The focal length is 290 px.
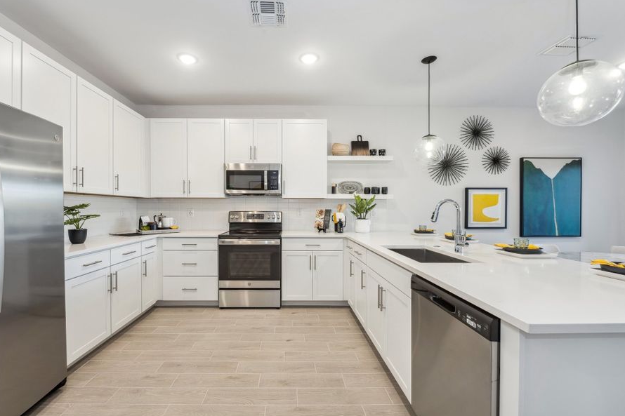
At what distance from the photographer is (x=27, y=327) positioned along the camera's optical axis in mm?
1556

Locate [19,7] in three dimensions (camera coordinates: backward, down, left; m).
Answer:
(-1.97, -1.39, 2.03)

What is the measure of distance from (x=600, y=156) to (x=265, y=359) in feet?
16.9

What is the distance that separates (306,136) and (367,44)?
1.45 metres

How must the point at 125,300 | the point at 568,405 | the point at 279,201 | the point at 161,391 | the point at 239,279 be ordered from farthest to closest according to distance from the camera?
the point at 279,201 → the point at 239,279 → the point at 125,300 → the point at 161,391 → the point at 568,405

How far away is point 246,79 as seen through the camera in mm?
3102

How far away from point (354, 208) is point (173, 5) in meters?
2.73

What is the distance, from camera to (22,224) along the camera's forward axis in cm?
152

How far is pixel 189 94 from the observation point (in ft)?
11.6

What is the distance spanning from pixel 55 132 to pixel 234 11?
1.41 m

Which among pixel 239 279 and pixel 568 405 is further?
pixel 239 279

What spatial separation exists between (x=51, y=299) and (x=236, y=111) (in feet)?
9.72

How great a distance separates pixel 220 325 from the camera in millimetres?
2915

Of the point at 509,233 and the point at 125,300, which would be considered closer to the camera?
the point at 125,300

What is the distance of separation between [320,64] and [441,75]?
1.31 metres

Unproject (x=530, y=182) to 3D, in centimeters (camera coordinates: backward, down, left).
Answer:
(-399, -36, -303)

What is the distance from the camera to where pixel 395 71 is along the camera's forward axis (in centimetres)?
292

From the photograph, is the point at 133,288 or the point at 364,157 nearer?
the point at 133,288

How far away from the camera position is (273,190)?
3.60 m

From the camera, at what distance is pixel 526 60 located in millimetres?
2734

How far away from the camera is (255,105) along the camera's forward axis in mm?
3941

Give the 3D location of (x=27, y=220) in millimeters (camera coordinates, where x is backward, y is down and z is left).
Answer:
(-1551, 69, 1550)

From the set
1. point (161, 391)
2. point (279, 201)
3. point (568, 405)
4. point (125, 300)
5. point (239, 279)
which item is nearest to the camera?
point (568, 405)
